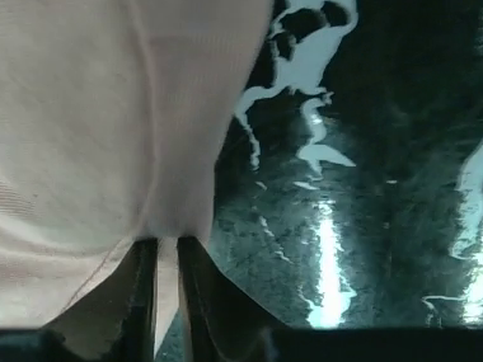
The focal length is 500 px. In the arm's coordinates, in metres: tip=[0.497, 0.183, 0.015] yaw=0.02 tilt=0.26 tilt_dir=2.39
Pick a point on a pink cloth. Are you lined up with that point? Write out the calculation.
Pink cloth: pixel (8, 55)
Spot straight below the gripper: (167, 245)
Offset right in the picture ≈ -0.035 m
Offset up in the picture ≈ 0.061 m
Picture right, in the arm's axes = (cos(yaw), sin(yaw)) = (cos(0.02), sin(0.02)) = (1.000, 0.020)
Picture up, in the arm's axes = (-sin(yaw), cos(yaw)) = (-0.020, 1.000)
Move = offset right × picture right + offset up × picture up = -0.035 × (1.000, 0.020) + 0.061 × (-0.020, 1.000) = (-0.036, 0.060) m
Target = tip + move = (0.497, 0.183) + (-0.036, 0.060) = (0.461, 0.243) m
Distance to move = √((-0.036)² + 0.060²) = 0.070 m
Lined up (within 0.02 m)? 0.070 ≥ 0.02, so no
